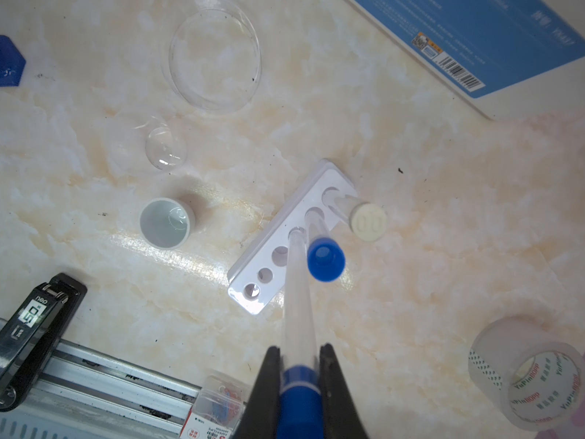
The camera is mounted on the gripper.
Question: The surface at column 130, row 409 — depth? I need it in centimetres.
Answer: Around 28.7 cm.

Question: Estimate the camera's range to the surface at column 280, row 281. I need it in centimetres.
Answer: 21.9 cm from the camera.

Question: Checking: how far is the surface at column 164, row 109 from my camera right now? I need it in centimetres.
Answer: I'd estimate 24.3 cm.

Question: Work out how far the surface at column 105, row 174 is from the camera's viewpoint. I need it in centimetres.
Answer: The depth is 24.9 cm.

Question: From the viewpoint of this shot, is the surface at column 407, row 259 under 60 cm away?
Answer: yes

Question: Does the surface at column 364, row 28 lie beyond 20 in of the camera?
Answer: no

